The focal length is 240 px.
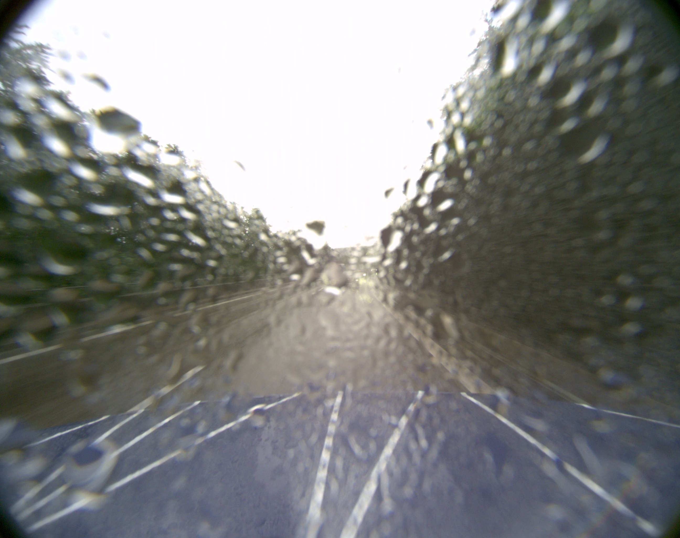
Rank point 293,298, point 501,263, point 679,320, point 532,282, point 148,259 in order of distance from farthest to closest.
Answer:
point 148,259, point 293,298, point 501,263, point 532,282, point 679,320

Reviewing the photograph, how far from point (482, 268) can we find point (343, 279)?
15.9 metres

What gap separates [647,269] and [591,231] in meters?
0.91

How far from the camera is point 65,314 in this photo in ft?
22.4

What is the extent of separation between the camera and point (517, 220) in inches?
195

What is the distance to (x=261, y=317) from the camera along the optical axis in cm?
882

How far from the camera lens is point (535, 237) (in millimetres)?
4409

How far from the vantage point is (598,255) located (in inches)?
126

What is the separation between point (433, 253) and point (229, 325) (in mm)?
8146

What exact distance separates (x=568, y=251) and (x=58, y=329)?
11867 millimetres

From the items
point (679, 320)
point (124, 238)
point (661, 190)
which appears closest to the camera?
point (679, 320)

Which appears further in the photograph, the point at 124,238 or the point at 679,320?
the point at 124,238

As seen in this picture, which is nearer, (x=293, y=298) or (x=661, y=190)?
(x=661, y=190)

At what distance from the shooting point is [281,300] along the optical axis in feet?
43.7

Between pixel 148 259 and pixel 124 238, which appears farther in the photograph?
pixel 124 238

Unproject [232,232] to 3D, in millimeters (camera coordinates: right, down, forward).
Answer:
(-14675, -5310, 32069)

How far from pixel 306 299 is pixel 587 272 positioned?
11605 mm

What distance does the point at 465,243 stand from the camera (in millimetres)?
7129

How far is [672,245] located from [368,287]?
18.4 m

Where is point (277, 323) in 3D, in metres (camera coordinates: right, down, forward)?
(-2.04, 1.66, 7.66)

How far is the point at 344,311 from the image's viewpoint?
9469 millimetres

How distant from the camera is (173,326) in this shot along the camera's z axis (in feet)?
25.5

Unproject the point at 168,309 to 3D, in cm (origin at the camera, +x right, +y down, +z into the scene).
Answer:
(-757, 166, 1047)
